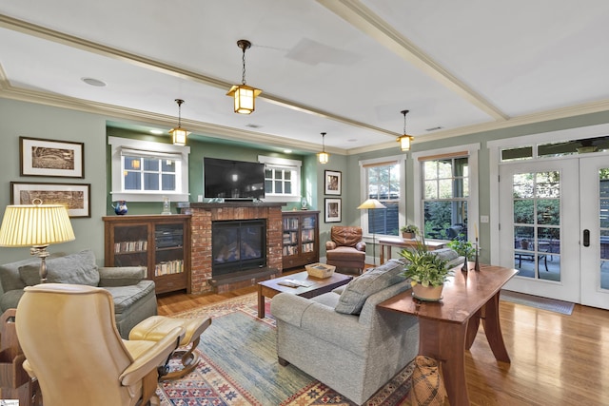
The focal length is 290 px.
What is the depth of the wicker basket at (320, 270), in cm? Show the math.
Edge pixels: (305, 266), (334, 272)
True span ≈ 37.5 cm
Span in the image = √((334 - 305)² + (272 - 266)²) = 30 px
Depth = focal length · true span / span in the image = 290 · 37.5 / 30 = 362.5 cm
